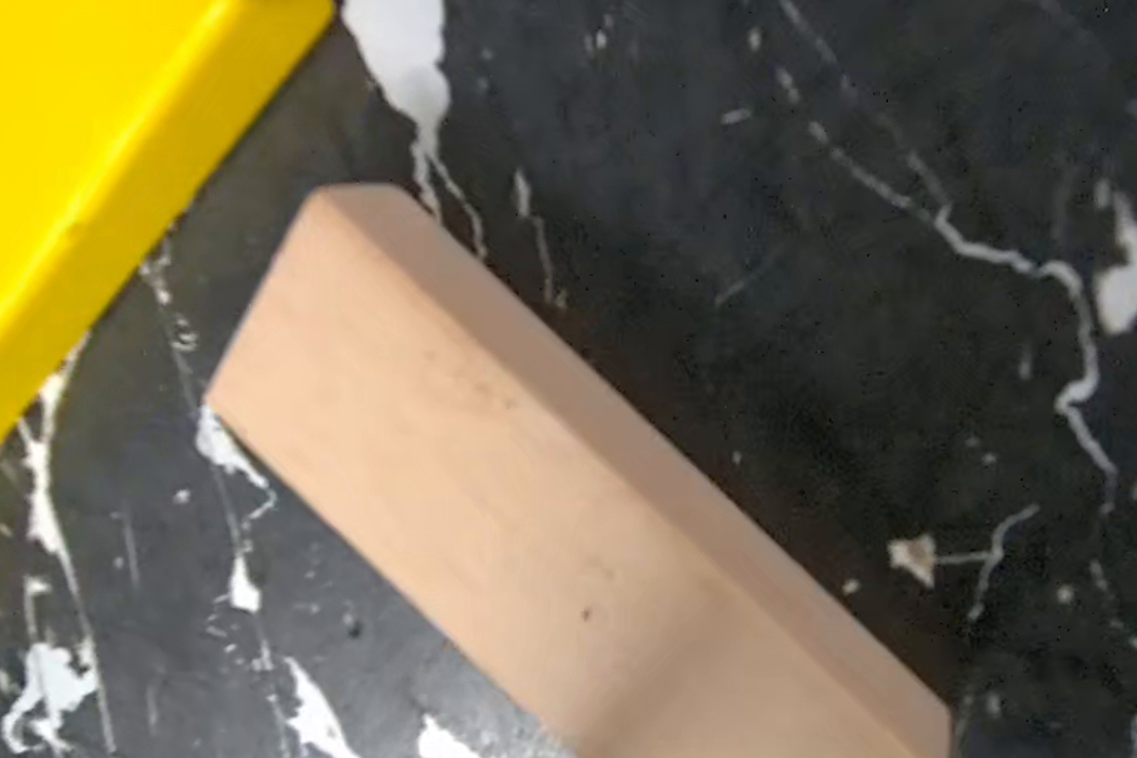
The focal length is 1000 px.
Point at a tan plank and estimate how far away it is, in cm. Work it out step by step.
Location: (393, 384)
Edges: (471, 660), (672, 448)
Size in pixels = sqrt((672 - 471)^2 + (660 - 448)^2) = 292 px
True size: about 2.7 cm
Distance from the camera = focal length * true size / size in pixels = 1000 * 2.7 / 292 = 9.2 cm
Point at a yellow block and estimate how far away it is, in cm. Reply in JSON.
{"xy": [86, 8], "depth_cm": 8.8}
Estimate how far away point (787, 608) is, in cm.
8.8
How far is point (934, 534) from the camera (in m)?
0.097
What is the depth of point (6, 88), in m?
0.093
